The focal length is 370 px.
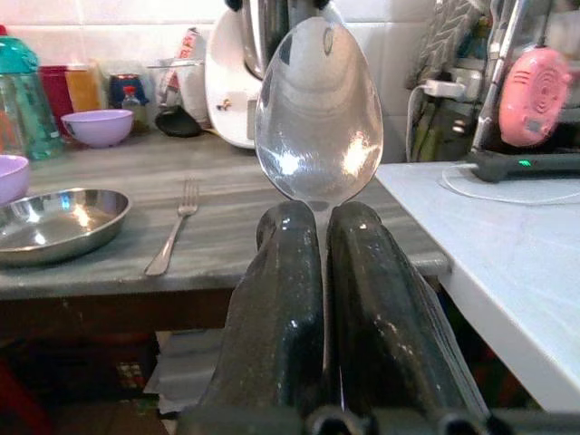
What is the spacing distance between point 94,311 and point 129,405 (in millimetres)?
783

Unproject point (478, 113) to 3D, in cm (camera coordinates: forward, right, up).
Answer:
(62.2, 32.0, 16.8)

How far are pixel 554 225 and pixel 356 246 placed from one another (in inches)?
16.81

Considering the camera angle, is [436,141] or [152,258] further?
[436,141]

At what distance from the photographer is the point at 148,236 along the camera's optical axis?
1.263 ft

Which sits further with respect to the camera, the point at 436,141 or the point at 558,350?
the point at 436,141

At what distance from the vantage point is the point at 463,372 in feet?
0.200

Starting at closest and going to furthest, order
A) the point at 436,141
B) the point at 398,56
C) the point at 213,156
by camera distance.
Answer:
the point at 213,156
the point at 436,141
the point at 398,56

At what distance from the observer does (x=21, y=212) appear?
0.400 meters

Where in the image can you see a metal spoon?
[317,112]

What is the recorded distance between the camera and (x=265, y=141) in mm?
123

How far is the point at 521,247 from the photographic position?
13.93 inches

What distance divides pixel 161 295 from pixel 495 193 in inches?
17.04

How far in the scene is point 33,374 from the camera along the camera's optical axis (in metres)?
0.905

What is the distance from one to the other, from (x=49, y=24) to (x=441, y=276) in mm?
963

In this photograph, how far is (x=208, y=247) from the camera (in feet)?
1.195

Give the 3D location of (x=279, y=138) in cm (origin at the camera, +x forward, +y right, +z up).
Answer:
(12.3, -0.3, 2.5)

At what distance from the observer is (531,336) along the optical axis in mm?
245
